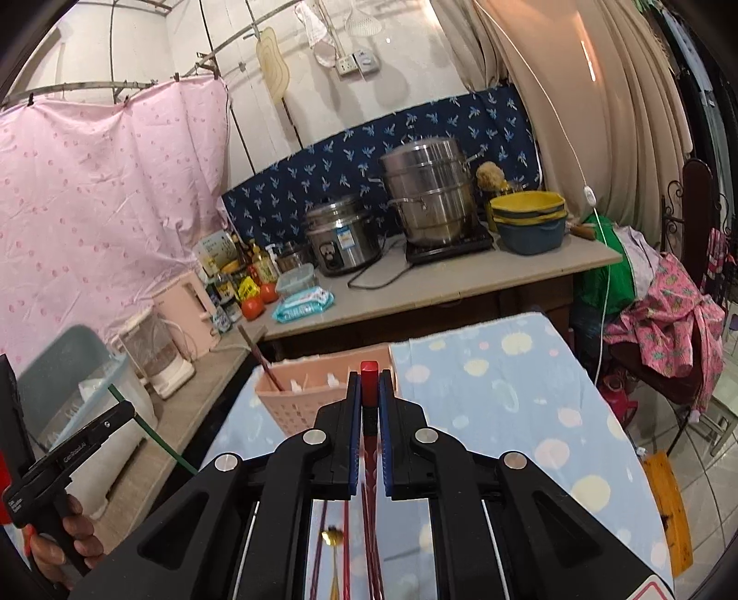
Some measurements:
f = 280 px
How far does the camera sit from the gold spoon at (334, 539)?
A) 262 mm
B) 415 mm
A) 262 mm
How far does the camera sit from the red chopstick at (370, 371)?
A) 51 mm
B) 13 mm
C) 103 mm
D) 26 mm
C) 103 mm
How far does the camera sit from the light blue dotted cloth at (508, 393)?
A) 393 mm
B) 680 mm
A) 393 mm
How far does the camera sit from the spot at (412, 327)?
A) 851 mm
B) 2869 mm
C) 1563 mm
A) 851 mm
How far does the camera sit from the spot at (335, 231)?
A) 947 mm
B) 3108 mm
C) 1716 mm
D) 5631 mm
A) 947 mm
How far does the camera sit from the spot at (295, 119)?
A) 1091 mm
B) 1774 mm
A) 1091 mm
